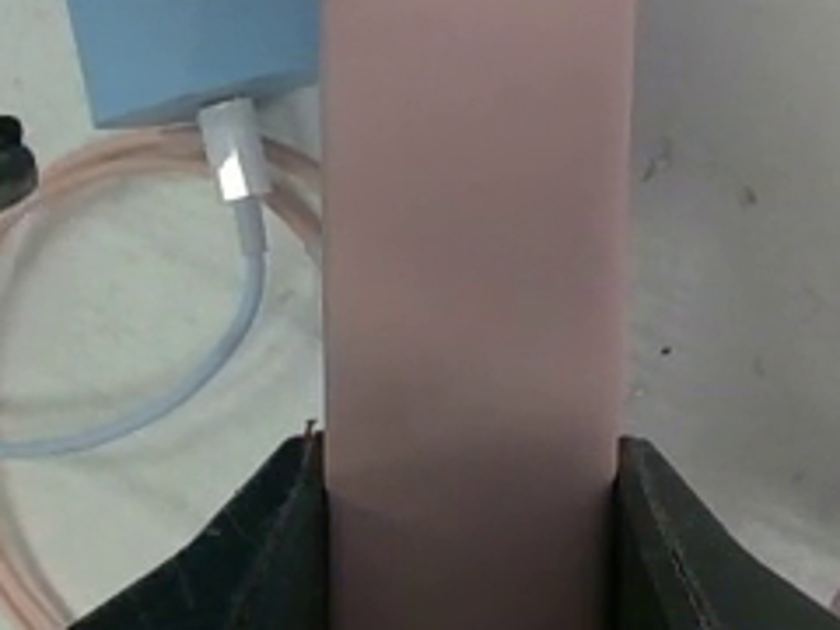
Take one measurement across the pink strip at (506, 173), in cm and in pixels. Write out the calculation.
Actual size ≈ 2.6 cm
Endpoints: (327, 173), (624, 173)
Size in the image = 624 - 327 = 297 px
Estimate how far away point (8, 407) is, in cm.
27.5
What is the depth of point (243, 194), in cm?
23.0
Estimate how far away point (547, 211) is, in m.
0.120
